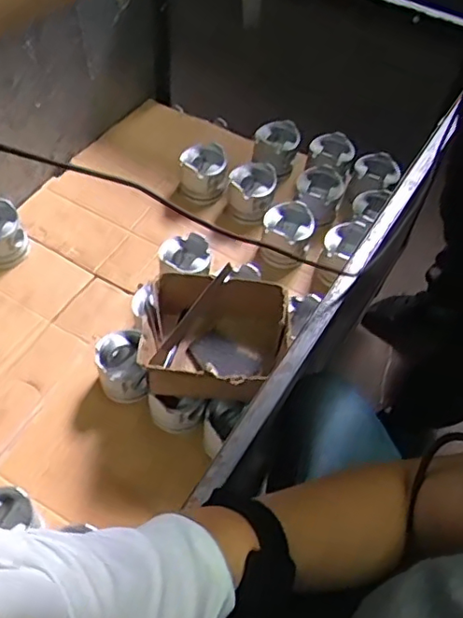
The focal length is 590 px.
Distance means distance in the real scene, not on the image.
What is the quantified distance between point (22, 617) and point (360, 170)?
3.558ft

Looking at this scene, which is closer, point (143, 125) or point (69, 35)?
point (69, 35)

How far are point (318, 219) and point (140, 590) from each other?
0.92m

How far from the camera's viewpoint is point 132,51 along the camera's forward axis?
125.2 centimetres

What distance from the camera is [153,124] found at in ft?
4.43

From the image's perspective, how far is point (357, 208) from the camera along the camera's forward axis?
1133 millimetres

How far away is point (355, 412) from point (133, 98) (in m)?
0.92

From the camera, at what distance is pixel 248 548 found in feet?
1.00

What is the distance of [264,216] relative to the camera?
1093 mm

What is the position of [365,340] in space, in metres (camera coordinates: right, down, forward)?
(0.311, 0.073, 1.380)

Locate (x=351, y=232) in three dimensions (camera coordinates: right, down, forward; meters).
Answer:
(0.217, -0.137, 1.080)

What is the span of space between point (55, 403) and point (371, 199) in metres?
0.69

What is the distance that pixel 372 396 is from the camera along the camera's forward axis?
1.27 meters

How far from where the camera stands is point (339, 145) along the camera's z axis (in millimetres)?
1219

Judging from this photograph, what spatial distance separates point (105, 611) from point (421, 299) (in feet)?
4.12

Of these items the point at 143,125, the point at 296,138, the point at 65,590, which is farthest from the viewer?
the point at 143,125

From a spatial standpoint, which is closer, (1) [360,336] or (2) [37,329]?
(2) [37,329]

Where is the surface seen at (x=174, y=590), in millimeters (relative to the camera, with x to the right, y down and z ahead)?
(-26, 129, 264)

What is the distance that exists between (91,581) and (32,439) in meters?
0.70

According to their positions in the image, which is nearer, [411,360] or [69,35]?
[69,35]

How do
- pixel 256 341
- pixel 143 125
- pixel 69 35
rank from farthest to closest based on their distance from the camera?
pixel 143 125 → pixel 69 35 → pixel 256 341

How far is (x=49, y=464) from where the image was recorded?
0.86 meters

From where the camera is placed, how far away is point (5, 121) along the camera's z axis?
41.31 inches
